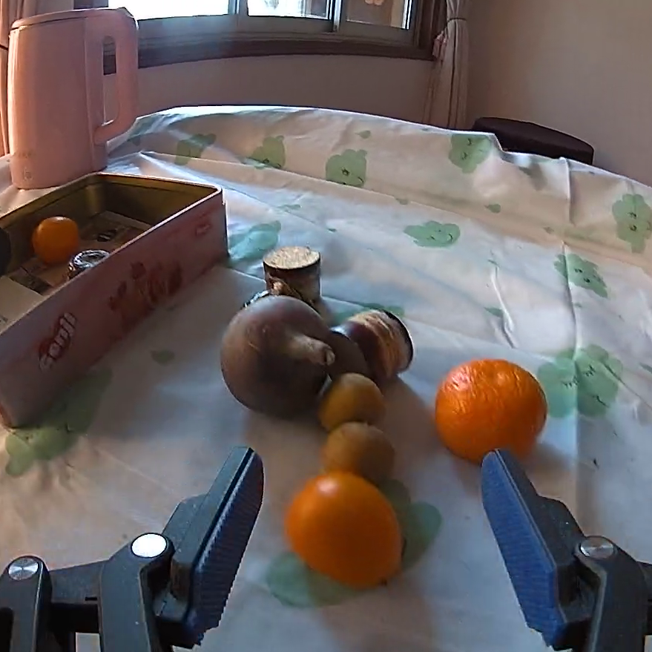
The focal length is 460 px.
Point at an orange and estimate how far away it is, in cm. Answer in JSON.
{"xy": [489, 403], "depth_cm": 16.7}
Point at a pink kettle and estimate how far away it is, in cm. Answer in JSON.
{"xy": [61, 133], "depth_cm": 40.0}
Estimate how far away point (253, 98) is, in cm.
140.2
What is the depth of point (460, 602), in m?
0.131
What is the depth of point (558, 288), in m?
0.302
